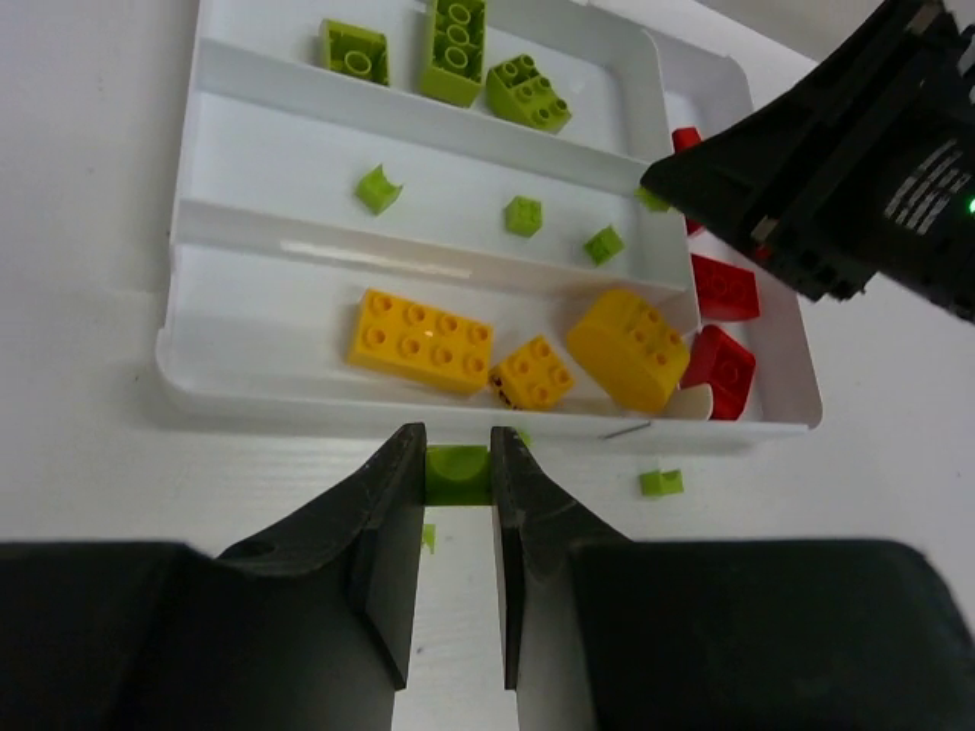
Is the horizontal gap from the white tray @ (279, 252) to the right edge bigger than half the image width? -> yes
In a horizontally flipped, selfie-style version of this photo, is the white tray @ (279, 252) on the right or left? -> right
